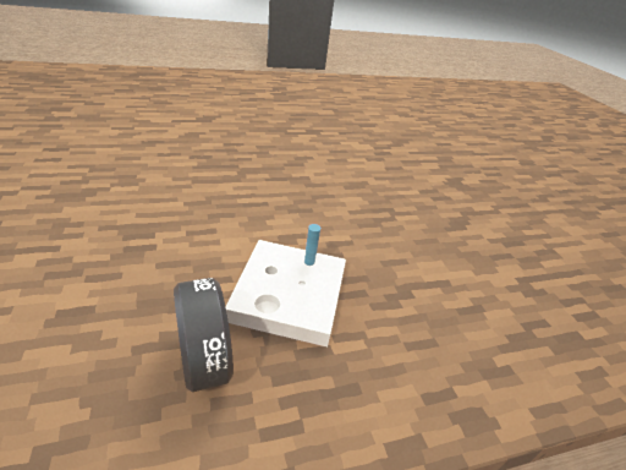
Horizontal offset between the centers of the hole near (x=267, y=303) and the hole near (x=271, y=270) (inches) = 1.8
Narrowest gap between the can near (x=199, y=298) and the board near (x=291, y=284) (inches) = 0.4
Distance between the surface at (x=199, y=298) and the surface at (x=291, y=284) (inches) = 5.0
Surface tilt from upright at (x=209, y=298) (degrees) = 87
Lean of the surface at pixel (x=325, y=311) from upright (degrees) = 90
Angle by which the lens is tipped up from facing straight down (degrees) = 52
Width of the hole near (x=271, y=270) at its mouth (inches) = 0.5
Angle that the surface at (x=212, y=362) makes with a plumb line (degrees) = 21
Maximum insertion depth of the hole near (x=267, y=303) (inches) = 0.4
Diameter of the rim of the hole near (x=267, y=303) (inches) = 1.0
